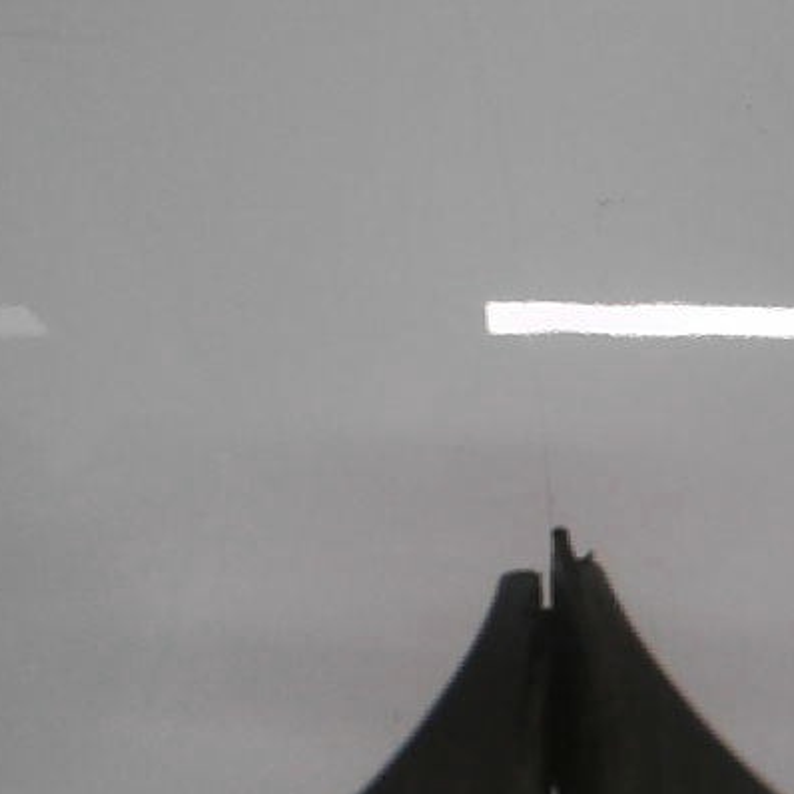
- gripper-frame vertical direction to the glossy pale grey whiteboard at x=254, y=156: up
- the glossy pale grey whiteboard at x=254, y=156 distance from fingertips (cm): 25.3
